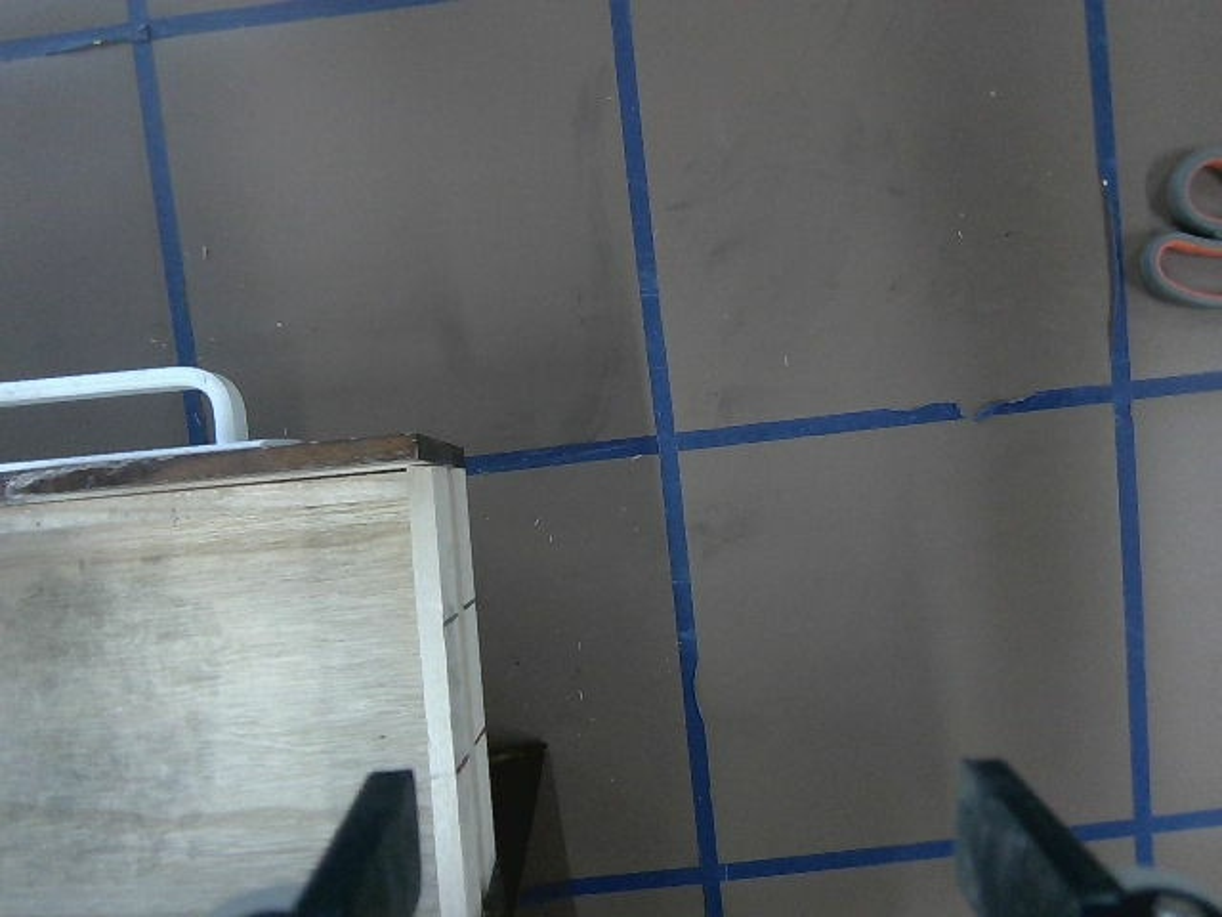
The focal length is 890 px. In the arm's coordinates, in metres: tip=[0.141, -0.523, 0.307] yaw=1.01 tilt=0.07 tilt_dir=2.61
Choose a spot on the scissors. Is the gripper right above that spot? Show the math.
Scissors: pixel (1190, 214)
Going straight down, the gripper lands at: (644, 550)
Gap right in the picture ~ 0.276 m
Gap up in the picture ~ 0.164 m
Picture right, in the arm's axes = (cos(yaw), sin(yaw)) = (cos(1.01), sin(1.01)) = (0.532, 0.847)
Picture up, in the arm's axes = (-sin(yaw), cos(yaw)) = (-0.847, 0.532)
Move = gap right * picture right + gap up * picture up = 0.276 * (0.532, 0.847) + 0.164 * (-0.847, 0.532) = (0.008, 0.321) m
Target = tip + move = (0.141, -0.523) + (0.008, 0.321) = (0.149, -0.202) m
Length of the move = sqrt(0.008**2 + 0.321**2) = 0.321 m
Lined up (within 0.02 m)? 0.321 >= 0.02, so no
